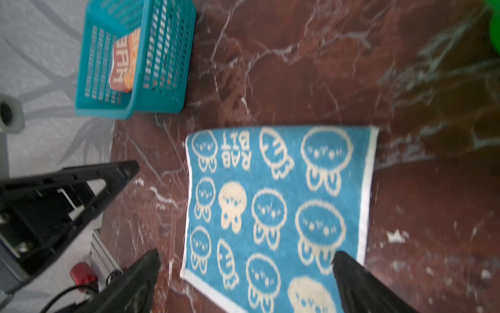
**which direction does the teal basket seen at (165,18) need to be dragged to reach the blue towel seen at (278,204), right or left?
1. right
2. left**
1.

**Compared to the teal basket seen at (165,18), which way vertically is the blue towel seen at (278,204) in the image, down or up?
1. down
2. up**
1.

